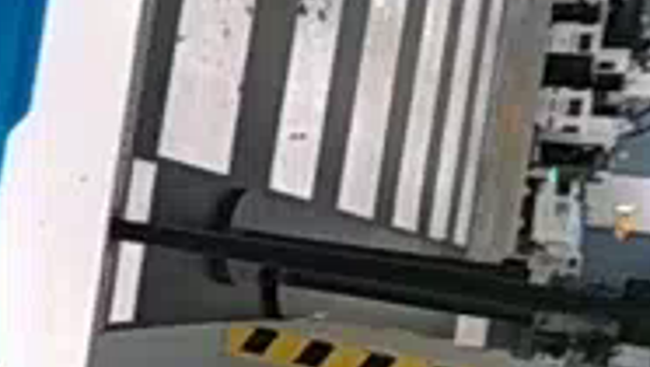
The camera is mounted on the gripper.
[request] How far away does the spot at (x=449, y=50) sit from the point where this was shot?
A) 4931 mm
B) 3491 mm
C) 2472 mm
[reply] A) 4931 mm
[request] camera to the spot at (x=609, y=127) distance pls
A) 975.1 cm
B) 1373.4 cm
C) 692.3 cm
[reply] A) 975.1 cm
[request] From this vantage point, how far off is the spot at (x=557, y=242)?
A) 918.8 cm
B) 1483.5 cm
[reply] A) 918.8 cm
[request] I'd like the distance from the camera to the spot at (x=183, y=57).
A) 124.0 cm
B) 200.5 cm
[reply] B) 200.5 cm
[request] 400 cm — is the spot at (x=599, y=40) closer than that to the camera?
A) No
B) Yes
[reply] A) No
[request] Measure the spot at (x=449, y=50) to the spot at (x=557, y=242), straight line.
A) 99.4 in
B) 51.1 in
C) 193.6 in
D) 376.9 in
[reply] C) 193.6 in
